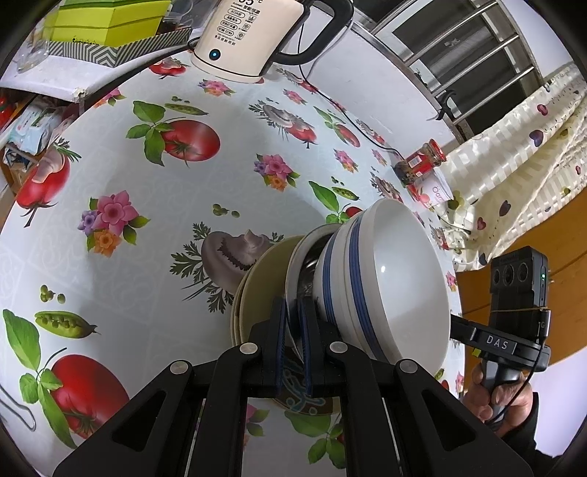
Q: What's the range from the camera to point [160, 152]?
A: 17.6 cm
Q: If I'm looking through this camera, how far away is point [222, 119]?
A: 23.9 cm
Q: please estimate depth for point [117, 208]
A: 13.7 cm
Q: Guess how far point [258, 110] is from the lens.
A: 29.0 cm
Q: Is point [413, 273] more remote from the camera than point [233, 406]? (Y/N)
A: Y
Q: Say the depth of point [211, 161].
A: 20.6 cm
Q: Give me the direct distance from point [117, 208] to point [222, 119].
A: 17.0 cm
